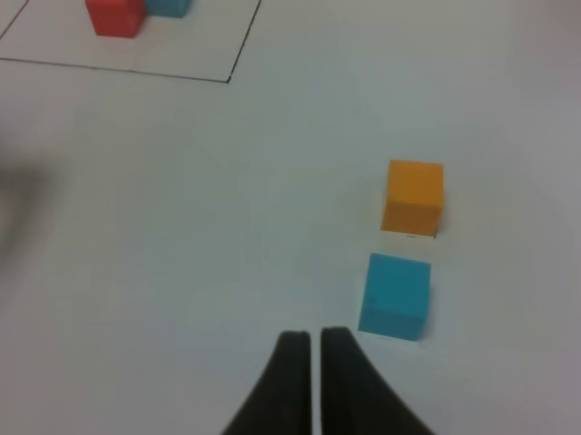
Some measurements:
How far does the arm still need to advance before the fingertips are even with the cyan-blue block at (396, 299)?
1) 43.0 cm
2) 20.5 cm
3) 90.2 cm
4) 189.0 cm
2
In this wrist-cam shot, is the orange cube at (414, 203) right of the fingers?
1) No
2) Yes
2
Does the TCP fall short of the orange cube at (414, 203) after 10 cm along its heading?
1) Yes
2) No
1
Lateral offset, tool tip to the cyan-blue block at (396, 299)?
1) 6.5 cm left
2) 6.5 cm right
2
